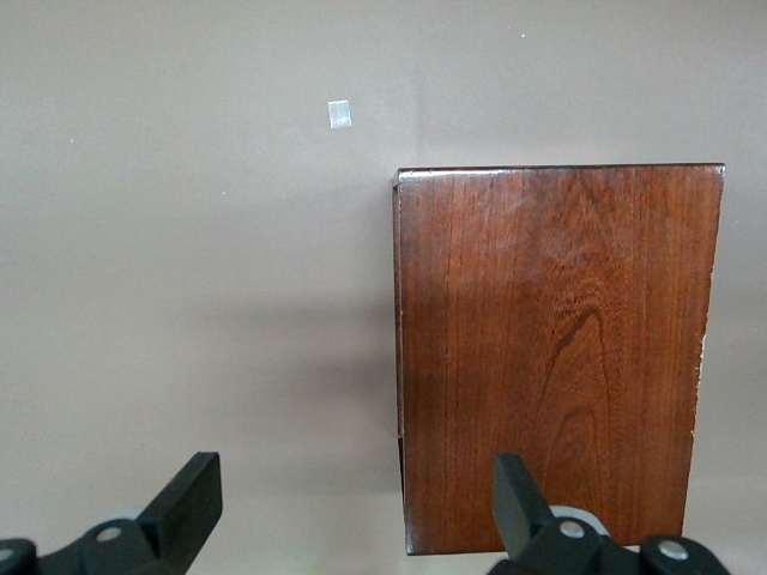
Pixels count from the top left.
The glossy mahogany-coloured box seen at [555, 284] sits ten inches from the gripper's fingertips.
